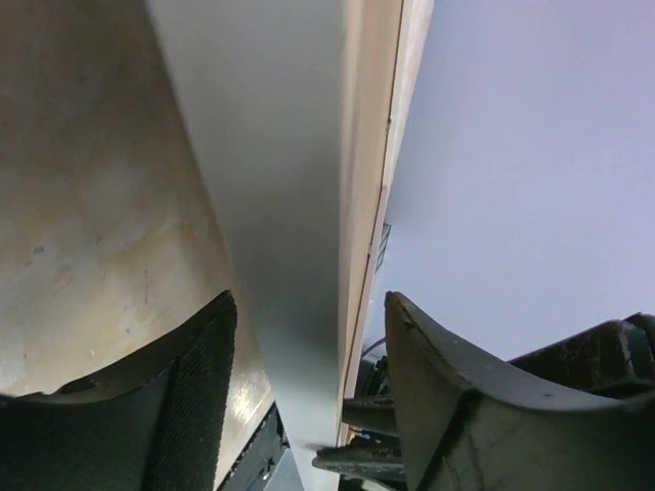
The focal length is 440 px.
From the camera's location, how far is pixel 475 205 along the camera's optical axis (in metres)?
0.696

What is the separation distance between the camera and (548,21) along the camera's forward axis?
0.553 m

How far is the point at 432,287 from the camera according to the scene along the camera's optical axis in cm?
79.5

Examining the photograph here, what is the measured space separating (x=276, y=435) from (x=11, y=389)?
1.175ft

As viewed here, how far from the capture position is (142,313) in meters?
0.179

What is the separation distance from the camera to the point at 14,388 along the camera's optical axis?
13.0cm

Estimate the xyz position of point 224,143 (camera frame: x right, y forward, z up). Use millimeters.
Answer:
(-21, 91, 21)

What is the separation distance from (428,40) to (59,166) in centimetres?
59.2

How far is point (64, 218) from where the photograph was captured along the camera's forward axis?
5.04 inches

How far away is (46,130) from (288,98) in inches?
2.94

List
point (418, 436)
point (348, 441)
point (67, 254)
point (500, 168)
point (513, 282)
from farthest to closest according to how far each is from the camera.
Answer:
1. point (513, 282)
2. point (500, 168)
3. point (348, 441)
4. point (67, 254)
5. point (418, 436)

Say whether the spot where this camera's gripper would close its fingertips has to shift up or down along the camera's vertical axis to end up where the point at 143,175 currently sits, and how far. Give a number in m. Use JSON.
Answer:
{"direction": "up", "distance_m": 0.044}

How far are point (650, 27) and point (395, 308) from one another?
23.35 inches

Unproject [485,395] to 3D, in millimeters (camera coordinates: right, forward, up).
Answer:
(24, 68, -23)

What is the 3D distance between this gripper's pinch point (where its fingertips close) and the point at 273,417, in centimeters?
32.2

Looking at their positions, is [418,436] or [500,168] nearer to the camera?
[418,436]

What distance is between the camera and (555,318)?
733 millimetres

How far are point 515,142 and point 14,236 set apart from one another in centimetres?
64.2

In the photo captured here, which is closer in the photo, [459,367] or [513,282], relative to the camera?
[459,367]

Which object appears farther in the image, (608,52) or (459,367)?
(608,52)

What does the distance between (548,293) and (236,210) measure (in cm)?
72.5

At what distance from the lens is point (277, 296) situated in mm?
123

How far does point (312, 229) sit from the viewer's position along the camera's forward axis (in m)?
0.104

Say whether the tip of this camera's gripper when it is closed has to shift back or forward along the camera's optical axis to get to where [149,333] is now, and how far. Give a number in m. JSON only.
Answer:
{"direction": "forward", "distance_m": 0.040}

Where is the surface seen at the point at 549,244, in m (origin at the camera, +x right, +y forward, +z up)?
(0.337, 0.682, 0.001)

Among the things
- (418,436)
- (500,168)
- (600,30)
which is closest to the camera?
(418,436)

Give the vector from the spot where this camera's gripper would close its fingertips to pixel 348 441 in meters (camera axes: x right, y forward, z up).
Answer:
(0.014, 0.039, -0.064)
